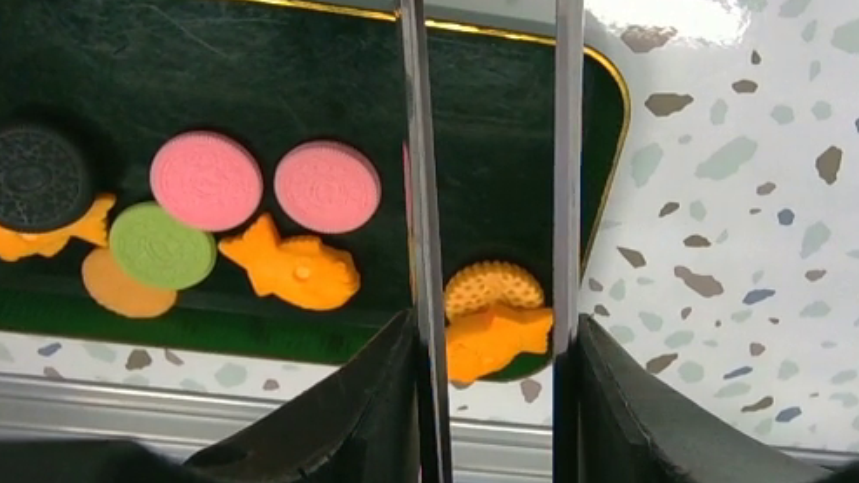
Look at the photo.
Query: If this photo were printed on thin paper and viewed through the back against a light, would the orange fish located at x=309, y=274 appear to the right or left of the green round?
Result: left
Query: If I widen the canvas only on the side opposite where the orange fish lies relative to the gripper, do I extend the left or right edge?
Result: right
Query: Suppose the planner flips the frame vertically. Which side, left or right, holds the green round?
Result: left
